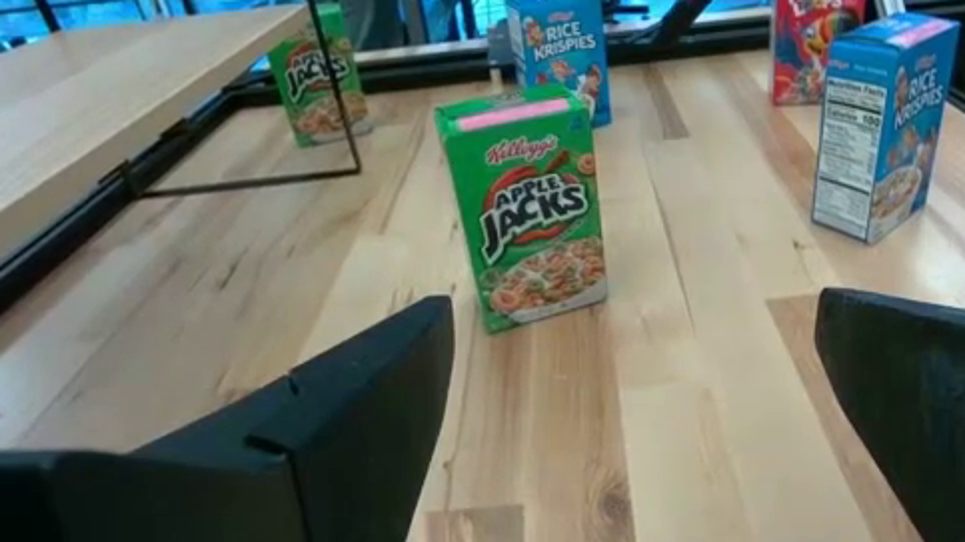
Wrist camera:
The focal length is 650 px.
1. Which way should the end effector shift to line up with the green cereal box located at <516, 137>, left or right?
Left
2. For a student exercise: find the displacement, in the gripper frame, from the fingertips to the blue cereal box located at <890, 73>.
Right 0.159m / up 0.007m / forward 0.253m
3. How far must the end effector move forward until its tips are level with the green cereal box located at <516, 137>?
0.209m
